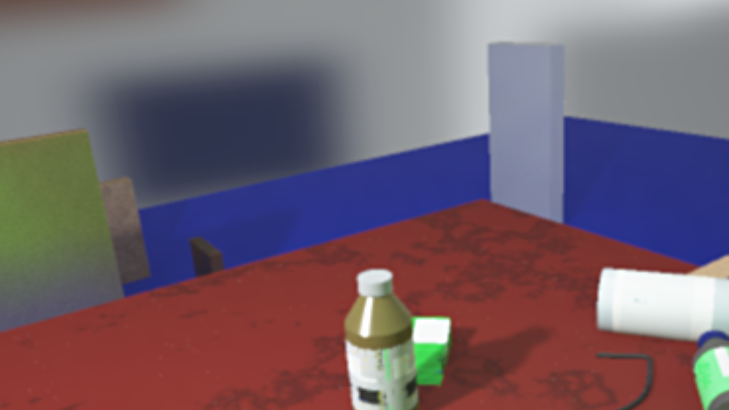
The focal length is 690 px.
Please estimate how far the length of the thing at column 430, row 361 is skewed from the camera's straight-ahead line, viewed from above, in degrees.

Around 15°

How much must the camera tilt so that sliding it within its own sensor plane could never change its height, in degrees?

Around 73°

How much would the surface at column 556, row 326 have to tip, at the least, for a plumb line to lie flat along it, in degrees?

Around 90°

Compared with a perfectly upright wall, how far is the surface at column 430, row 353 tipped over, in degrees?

Around 71°

